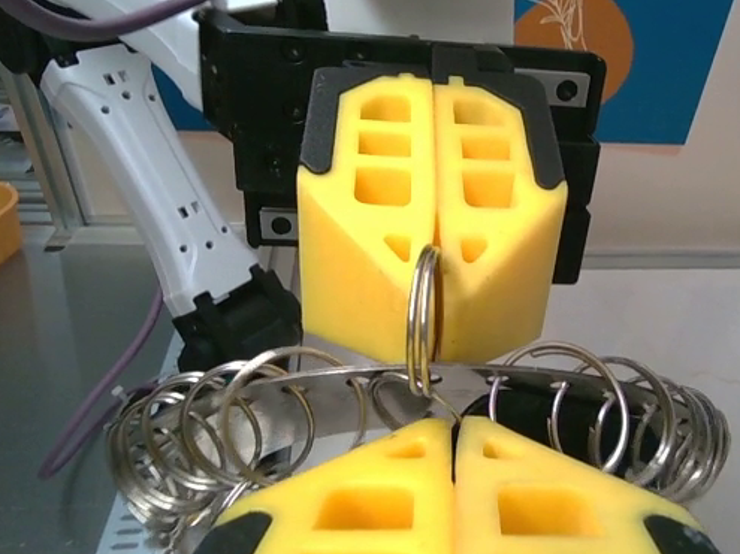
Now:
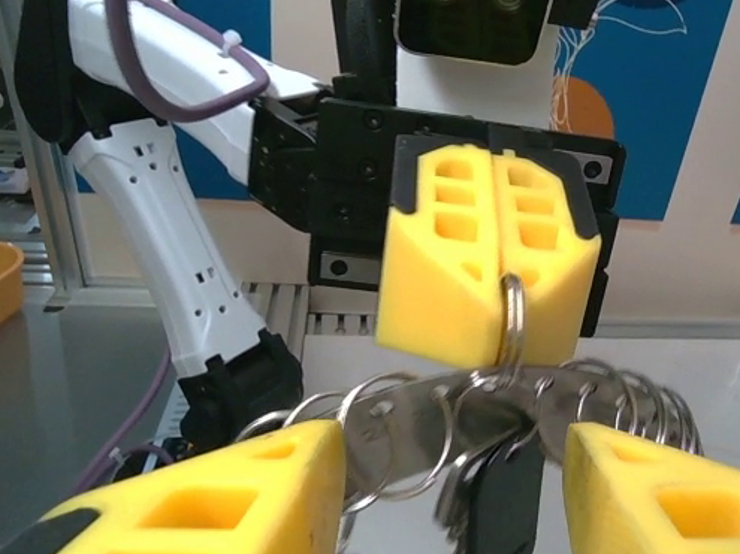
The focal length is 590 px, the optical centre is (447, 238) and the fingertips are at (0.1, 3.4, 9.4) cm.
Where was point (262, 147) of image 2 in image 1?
[211, 66]
